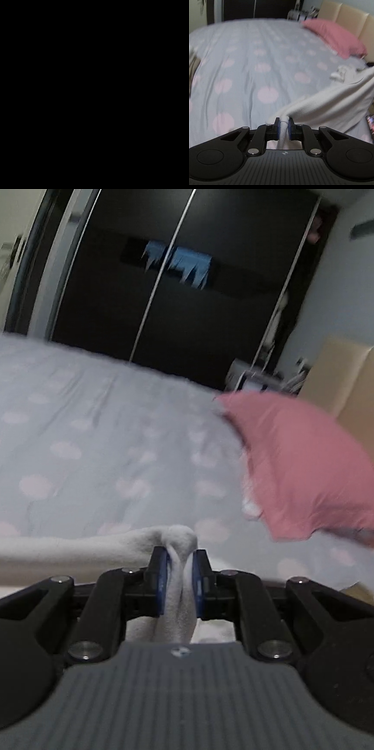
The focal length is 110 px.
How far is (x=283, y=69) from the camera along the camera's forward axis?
0.483 meters

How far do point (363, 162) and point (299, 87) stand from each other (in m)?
0.392

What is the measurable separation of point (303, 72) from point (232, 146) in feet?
1.585

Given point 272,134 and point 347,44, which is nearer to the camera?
point 272,134

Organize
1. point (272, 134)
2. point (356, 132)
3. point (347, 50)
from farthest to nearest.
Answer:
point (347, 50), point (356, 132), point (272, 134)

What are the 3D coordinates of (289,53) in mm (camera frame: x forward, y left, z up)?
(601, -47, 230)

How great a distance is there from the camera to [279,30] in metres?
0.901

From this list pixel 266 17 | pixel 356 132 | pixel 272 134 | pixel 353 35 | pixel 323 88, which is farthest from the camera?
pixel 266 17

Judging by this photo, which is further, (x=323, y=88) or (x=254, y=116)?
(x=323, y=88)

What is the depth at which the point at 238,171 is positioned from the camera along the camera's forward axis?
0.041m

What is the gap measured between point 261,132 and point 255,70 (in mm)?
395

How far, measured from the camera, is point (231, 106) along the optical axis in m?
0.314

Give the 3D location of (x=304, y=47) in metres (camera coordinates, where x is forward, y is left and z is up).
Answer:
(0.706, -0.160, 0.325)

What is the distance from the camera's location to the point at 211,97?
1.043ft

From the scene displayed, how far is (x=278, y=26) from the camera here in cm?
99.3

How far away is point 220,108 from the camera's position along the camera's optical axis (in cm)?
30.2

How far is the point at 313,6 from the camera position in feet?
5.056

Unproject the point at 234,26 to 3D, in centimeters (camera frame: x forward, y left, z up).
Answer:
(86.3, 48.4, 68.2)

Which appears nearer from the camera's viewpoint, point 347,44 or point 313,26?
point 347,44

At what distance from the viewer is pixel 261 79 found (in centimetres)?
42.0

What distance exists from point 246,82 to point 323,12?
1720 millimetres

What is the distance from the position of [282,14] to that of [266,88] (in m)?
2.311

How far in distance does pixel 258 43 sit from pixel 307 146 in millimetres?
685
